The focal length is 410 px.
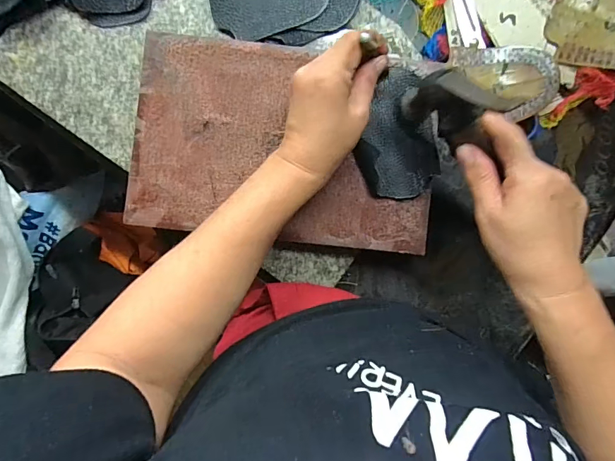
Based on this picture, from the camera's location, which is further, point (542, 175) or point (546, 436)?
point (542, 175)

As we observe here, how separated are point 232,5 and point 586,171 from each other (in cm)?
39.2

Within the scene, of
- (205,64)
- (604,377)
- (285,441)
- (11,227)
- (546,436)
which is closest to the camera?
(285,441)

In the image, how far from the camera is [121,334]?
0.273 metres

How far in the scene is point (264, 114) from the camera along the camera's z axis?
373mm

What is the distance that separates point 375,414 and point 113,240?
0.524m

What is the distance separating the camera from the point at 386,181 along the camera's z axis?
0.376m

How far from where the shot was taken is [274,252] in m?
0.406

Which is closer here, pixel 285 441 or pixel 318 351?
pixel 285 441

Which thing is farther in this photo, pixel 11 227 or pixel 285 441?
pixel 11 227

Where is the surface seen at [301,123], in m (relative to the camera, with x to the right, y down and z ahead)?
(-0.005, -0.084, 0.313)

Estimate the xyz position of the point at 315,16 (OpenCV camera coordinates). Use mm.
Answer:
(7, -206, 380)

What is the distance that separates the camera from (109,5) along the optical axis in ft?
1.222

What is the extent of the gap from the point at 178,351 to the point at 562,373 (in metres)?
0.259

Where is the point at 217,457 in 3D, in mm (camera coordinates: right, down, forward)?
(-36, 90, 170)

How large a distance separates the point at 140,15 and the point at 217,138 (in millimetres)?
146

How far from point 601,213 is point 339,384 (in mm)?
345

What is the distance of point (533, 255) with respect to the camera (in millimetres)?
280

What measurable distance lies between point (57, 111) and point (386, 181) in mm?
326

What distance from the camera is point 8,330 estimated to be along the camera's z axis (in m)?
0.609

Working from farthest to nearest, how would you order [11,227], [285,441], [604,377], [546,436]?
1. [11,227]
2. [604,377]
3. [546,436]
4. [285,441]

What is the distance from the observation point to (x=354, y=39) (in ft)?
0.972

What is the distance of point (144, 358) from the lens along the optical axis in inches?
10.90
